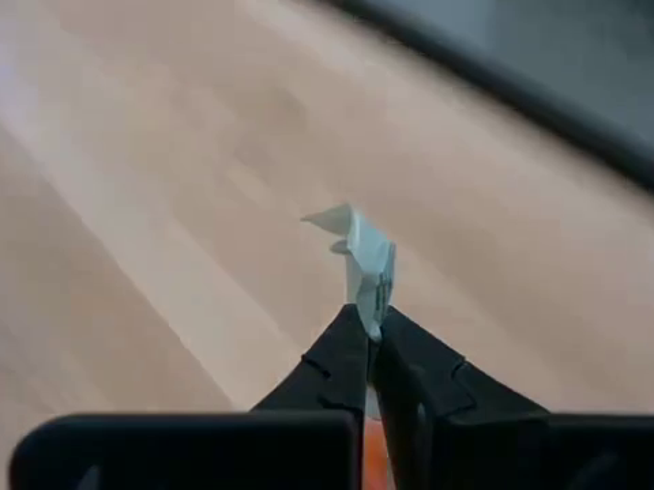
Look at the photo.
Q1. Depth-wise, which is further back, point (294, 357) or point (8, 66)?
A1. Point (8, 66) is deeper.

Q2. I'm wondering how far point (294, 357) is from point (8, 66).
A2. Estimated: 0.359 m.

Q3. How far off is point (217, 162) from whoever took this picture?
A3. Somewhere near 0.318 m.

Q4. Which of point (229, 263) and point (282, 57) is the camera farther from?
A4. It would be point (282, 57).

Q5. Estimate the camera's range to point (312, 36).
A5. That's 0.405 m.

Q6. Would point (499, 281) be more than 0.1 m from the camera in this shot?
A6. Yes.

